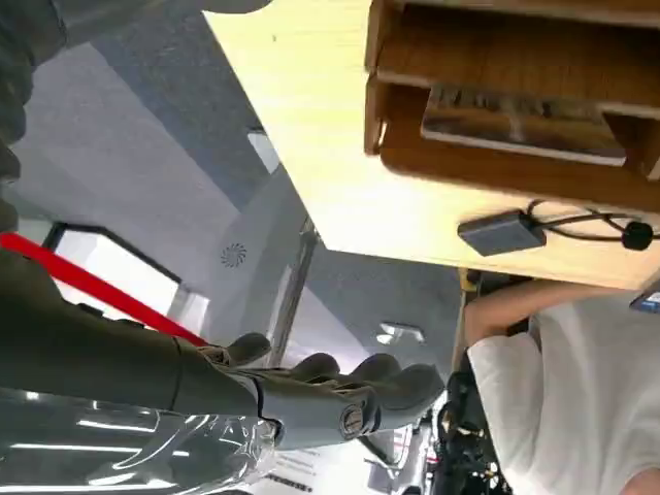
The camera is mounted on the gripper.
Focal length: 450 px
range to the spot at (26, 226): 3293 mm.
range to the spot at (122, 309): 1080 mm.
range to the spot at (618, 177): 166 mm.
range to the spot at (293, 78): 337 mm.
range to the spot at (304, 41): 303 mm.
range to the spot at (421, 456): 1811 mm.
